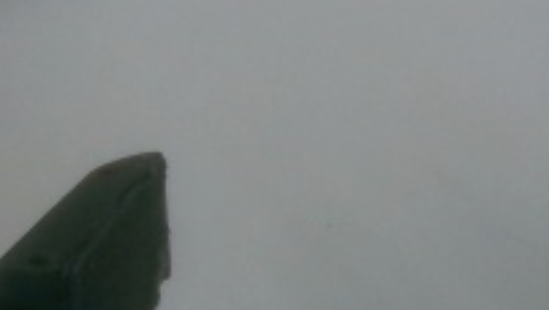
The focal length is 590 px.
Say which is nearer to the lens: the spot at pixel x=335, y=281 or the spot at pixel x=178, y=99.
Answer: spot at pixel x=335, y=281
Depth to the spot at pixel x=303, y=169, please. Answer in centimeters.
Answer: 24.0
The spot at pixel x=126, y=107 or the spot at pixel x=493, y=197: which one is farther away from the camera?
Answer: spot at pixel x=126, y=107
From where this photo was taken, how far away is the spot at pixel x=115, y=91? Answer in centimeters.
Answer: 27.9
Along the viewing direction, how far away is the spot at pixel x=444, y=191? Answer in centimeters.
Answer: 22.9
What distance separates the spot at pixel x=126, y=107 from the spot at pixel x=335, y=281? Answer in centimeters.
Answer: 12.7
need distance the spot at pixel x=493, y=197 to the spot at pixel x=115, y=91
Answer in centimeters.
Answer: 17.4
